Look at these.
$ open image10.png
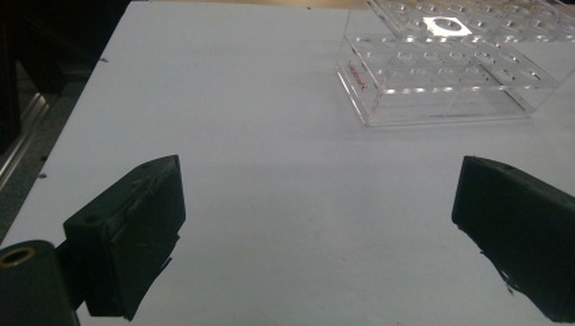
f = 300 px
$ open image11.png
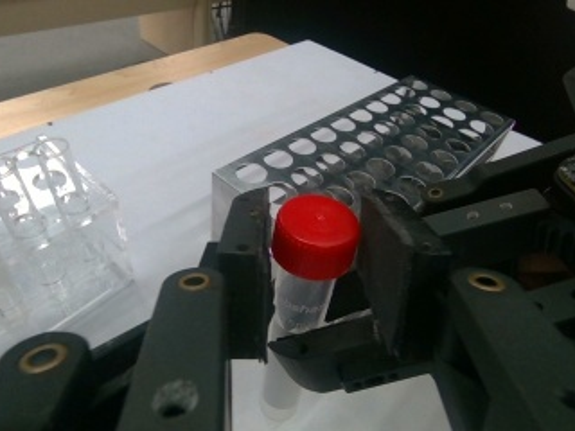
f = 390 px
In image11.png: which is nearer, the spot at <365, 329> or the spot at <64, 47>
spot at <365, 329>
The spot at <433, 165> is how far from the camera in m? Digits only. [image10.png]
0.202
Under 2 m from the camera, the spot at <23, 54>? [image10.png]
Yes
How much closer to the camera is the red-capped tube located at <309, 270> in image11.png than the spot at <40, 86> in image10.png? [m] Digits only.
0.986
